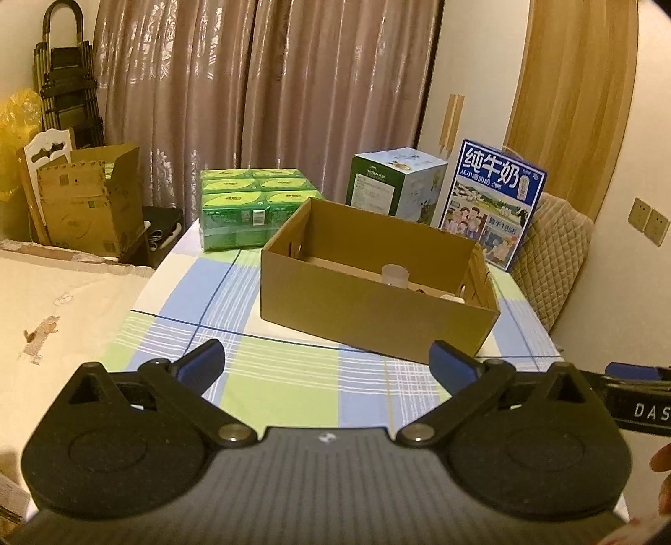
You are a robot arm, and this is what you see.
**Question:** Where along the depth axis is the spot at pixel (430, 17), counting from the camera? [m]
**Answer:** 1.10 m.

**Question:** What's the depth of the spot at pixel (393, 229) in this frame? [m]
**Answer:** 0.57 m.

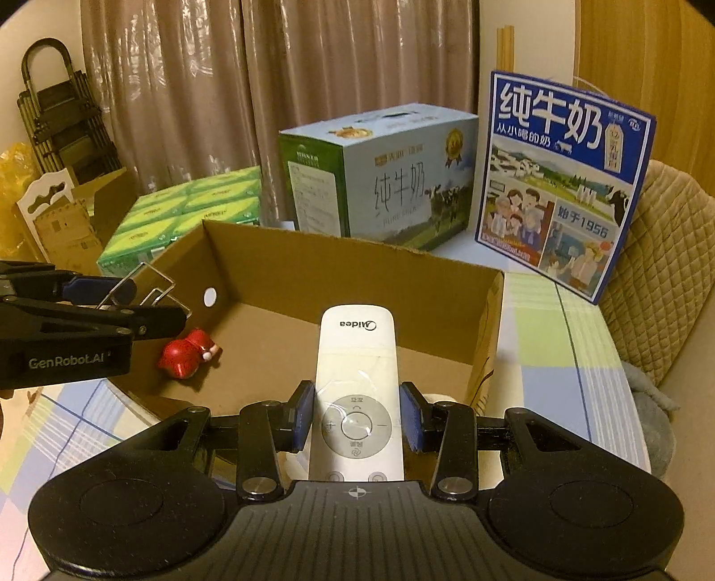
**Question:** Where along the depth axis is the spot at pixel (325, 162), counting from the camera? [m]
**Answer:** 0.33 m.

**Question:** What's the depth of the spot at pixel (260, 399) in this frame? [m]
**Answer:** 0.33 m.

